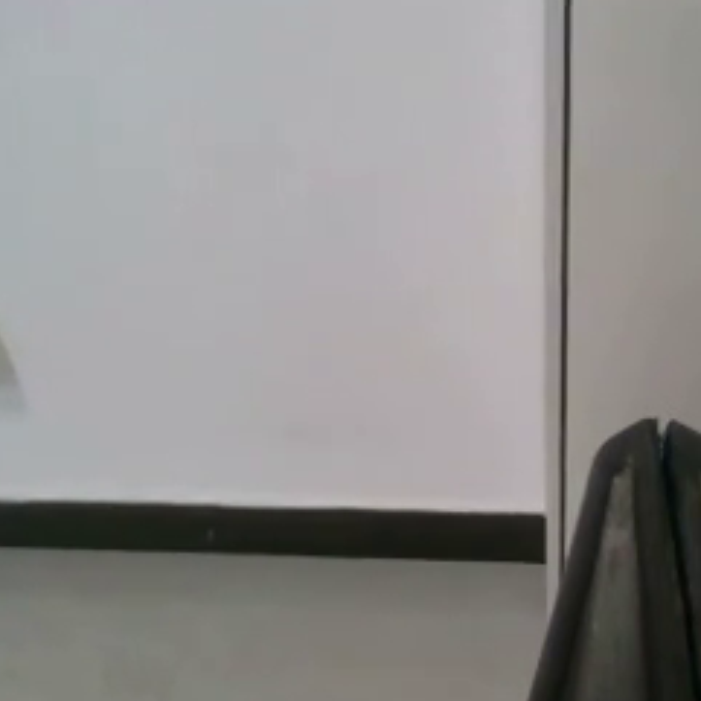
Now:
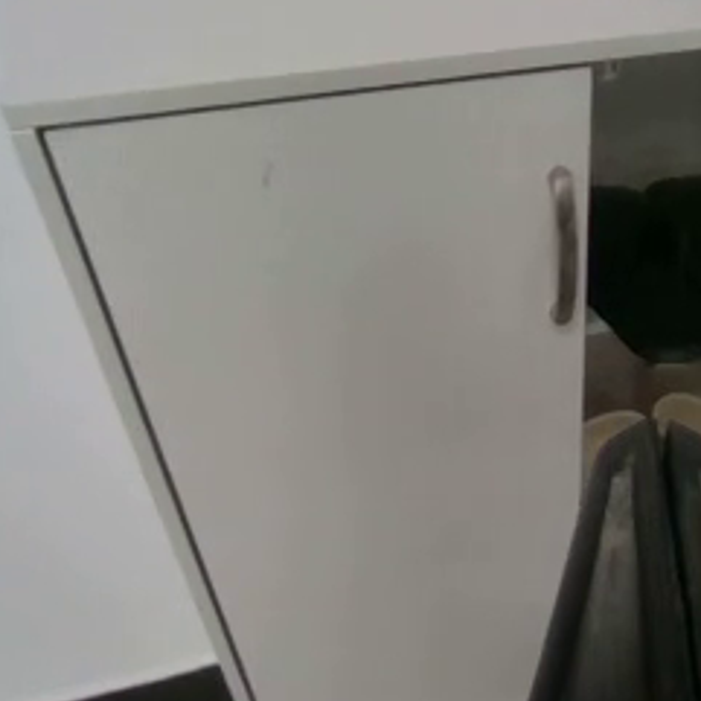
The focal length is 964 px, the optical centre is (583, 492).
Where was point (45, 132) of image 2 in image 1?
out of view
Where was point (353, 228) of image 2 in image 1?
out of view
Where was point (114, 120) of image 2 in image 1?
out of view
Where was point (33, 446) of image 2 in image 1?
[425, 242]
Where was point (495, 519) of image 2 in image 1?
out of view
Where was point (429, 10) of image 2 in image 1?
out of view
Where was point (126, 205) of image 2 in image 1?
out of view
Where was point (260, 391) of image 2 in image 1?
out of view
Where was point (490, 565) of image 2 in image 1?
out of view
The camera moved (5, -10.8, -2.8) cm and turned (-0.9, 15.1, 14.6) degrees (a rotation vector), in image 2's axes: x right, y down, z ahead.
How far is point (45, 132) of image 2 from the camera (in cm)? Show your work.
Same point in image 1: out of view, so can't triangulate
Depth ≈ 33.8 cm
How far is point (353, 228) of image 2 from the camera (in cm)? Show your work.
Same point in image 1: out of view, so can't triangulate
Depth ≈ 40.9 cm
